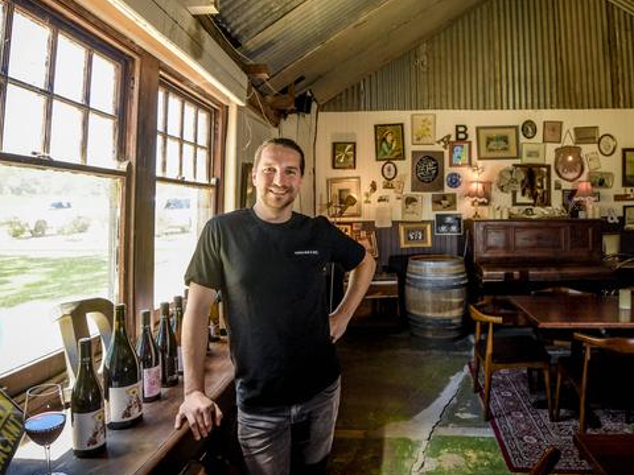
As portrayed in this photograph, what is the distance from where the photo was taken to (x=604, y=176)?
20.6 ft

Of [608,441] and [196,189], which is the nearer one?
[608,441]

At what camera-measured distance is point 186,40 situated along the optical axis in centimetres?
239

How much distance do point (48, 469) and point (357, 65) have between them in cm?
565

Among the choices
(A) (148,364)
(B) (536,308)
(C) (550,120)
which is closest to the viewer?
(A) (148,364)

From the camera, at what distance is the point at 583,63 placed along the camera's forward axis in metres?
6.36

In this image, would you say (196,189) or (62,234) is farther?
(196,189)

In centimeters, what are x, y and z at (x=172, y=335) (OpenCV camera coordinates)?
(-75, 51, 214)

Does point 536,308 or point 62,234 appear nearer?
point 62,234

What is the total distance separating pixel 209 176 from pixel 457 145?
4.47 m

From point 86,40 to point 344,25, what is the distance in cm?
278

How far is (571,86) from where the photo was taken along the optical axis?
6366mm

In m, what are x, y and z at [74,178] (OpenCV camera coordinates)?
(-1.17, -0.29, 2.01)

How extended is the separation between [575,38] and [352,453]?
23.3ft

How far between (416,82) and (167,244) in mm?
5277

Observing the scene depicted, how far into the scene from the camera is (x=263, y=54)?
3.61m

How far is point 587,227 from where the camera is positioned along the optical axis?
572 centimetres

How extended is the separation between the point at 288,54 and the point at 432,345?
3900mm

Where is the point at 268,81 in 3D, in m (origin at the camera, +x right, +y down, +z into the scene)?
(-0.48, -1.59, 4.13)

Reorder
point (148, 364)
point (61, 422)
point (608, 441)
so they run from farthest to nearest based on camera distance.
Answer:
point (148, 364) > point (608, 441) > point (61, 422)

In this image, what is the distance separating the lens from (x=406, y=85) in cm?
661

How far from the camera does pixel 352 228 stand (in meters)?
6.57

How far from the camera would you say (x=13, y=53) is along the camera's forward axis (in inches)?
63.1
